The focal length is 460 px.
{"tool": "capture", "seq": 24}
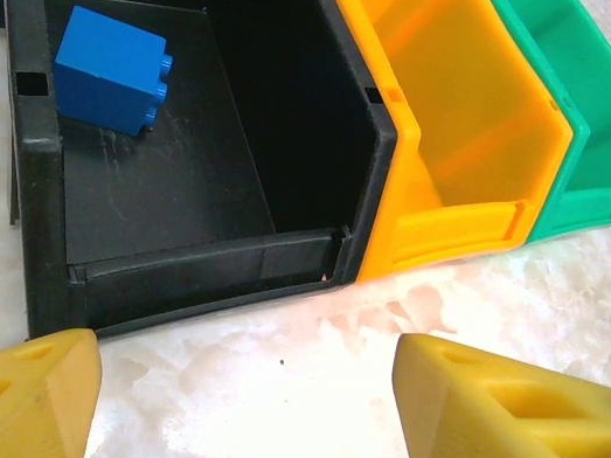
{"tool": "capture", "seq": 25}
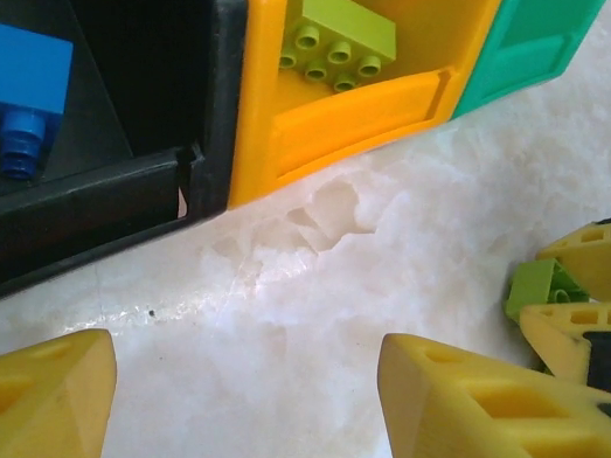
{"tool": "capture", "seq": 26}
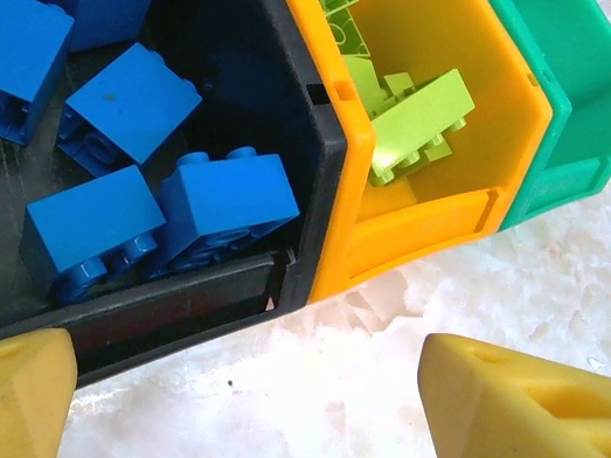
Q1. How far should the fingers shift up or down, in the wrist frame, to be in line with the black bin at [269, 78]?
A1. 3.9 centimeters up.

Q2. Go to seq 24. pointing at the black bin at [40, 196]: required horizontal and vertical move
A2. 4.9 centimeters left, then 2.2 centimeters up.

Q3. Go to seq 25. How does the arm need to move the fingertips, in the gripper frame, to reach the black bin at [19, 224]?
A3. 5.1 centimeters left, then 1.9 centimeters up, then 1.9 centimeters forward.

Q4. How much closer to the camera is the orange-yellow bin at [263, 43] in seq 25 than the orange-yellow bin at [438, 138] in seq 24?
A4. 16.4 centimeters.

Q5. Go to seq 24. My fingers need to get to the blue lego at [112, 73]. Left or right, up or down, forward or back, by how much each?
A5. 5.2 centimeters left, then 3.4 centimeters up, then 10.7 centimeters forward.

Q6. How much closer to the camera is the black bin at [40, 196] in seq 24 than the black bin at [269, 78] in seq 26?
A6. 3.5 centimeters.

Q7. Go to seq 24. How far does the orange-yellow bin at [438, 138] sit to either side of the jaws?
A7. 11.4 centimeters right.

